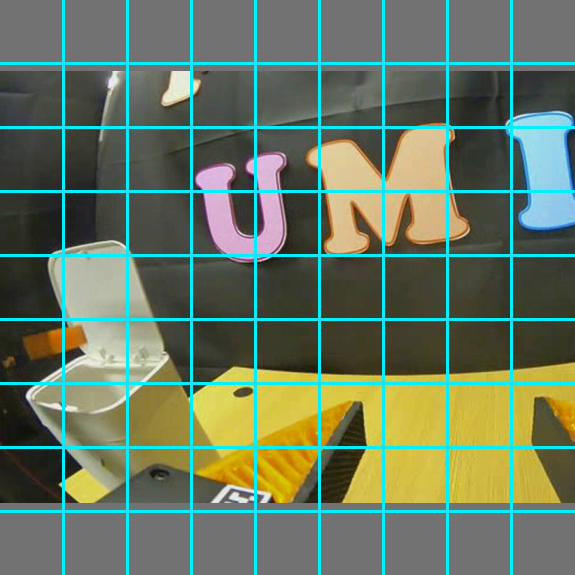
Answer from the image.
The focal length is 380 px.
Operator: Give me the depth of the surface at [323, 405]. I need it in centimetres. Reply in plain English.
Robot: 96.1 centimeters or so.
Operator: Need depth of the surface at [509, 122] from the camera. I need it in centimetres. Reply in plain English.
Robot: I'd say 75.0 centimeters.
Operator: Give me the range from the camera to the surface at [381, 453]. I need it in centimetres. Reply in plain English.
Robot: Its depth is about 68.8 centimeters.
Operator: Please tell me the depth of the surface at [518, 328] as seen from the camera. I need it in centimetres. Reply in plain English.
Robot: It's about 85.6 centimeters away.
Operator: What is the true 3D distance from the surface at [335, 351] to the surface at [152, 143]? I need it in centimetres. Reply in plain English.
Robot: Roughly 106.7 centimeters in a straight line.
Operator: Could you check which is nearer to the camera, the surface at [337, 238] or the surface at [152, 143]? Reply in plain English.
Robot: The surface at [337, 238] is closer.
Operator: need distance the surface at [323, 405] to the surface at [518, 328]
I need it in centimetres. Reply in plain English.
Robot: Approximately 56.4 centimeters.
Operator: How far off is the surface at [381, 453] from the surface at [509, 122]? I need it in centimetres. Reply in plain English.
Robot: Roughly 92.0 centimeters in a straight line.
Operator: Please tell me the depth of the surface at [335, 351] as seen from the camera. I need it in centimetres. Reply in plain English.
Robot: I'd say 113.0 centimeters.
